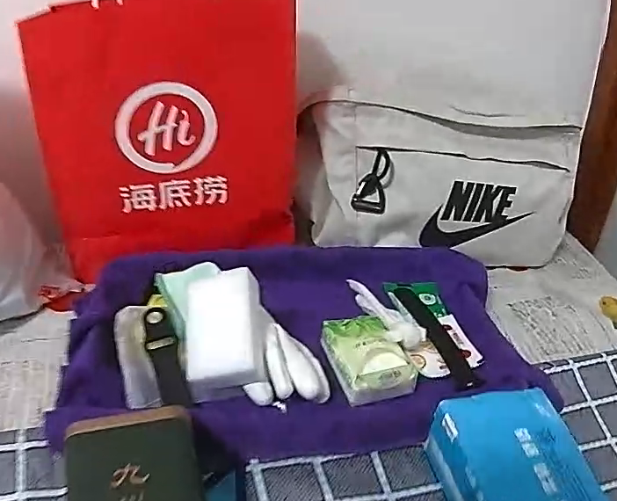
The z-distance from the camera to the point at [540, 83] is 698 mm.
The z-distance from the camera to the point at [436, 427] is 346 mm.
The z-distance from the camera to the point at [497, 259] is 583 mm.
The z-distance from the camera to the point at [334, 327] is 436 mm.
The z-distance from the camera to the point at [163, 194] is 484 mm.
